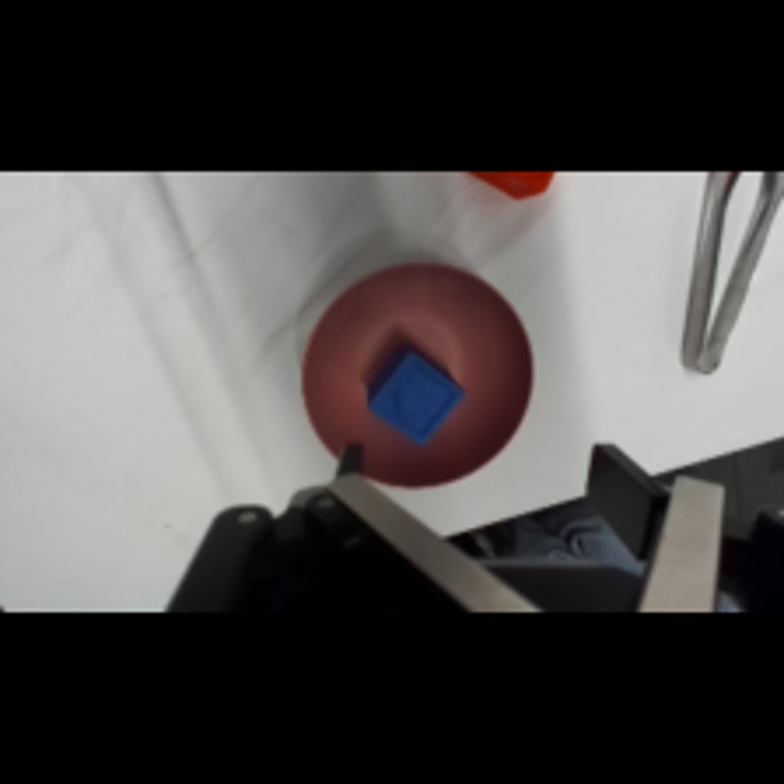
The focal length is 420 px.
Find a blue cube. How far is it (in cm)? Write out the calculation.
Location: (414, 393)
Edges: (390, 426), (437, 365)
Apparent size = sqrt((437 - 390)**2 + (426 - 365)**2) = 77 px
Actual size ~ 6.1 cm
Distance from the camera = focal length * actual size / apparent size = 420 * 6.1 / 77 = 33.3 cm
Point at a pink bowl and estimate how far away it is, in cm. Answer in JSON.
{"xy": [337, 348], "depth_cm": 34.7}
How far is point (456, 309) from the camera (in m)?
0.351
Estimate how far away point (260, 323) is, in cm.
35.5
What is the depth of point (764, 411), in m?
0.410
